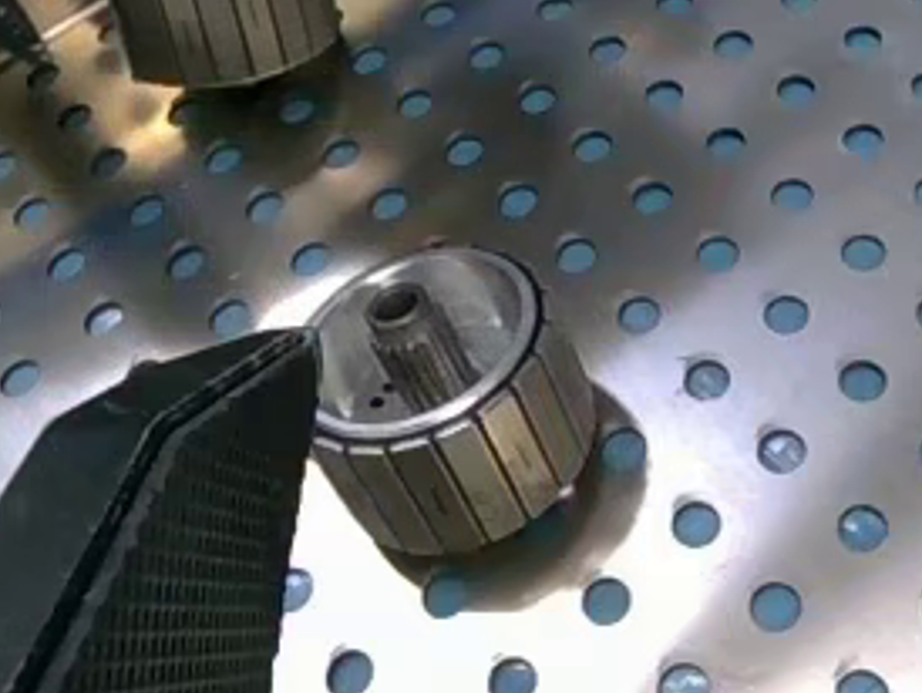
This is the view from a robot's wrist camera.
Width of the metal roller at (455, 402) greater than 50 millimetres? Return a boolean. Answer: false
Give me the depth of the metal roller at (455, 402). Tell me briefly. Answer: 160 millimetres from the camera.
